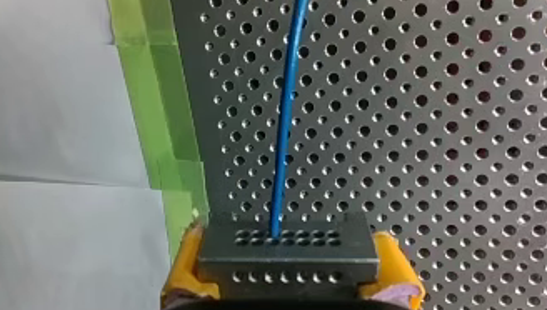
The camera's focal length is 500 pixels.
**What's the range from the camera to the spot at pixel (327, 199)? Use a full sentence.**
The z-distance from the camera to the spot at pixel (327, 199) is 39.4 centimeters.

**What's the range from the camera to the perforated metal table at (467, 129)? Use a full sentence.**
The z-distance from the camera to the perforated metal table at (467, 129) is 35.1 centimeters.

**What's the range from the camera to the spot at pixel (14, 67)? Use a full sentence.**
The z-distance from the camera to the spot at pixel (14, 67) is 42.9 centimeters.

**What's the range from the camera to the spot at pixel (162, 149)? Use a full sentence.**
The z-distance from the camera to the spot at pixel (162, 149) is 41.5 centimeters.

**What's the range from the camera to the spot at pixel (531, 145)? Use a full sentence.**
The z-distance from the camera to the spot at pixel (531, 145) is 34.4 centimeters.

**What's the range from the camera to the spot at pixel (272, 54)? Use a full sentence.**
The z-distance from the camera to the spot at pixel (272, 54) is 36.7 centimeters.

